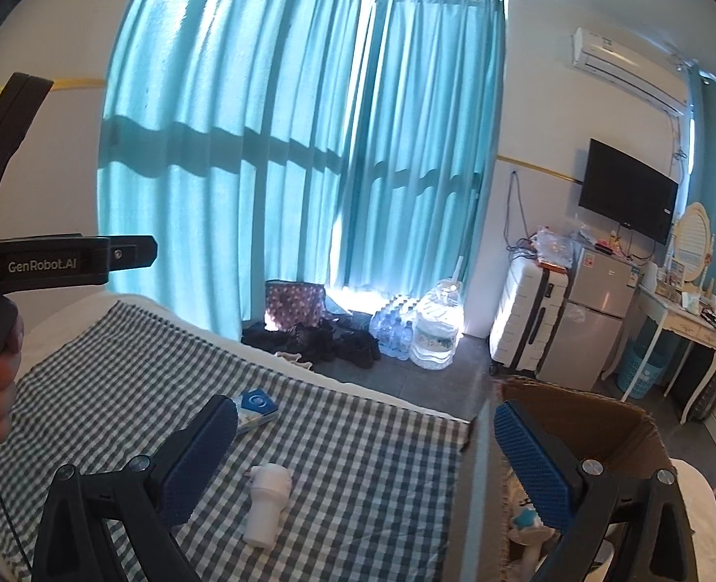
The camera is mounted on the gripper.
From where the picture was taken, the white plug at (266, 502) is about 0.252 meters away.
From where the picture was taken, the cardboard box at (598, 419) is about 0.256 meters away.
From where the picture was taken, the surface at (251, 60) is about 0.894 meters away.
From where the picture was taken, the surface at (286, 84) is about 1.161 meters away.
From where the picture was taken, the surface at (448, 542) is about 0.230 meters away.
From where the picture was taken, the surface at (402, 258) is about 2.026 meters away.
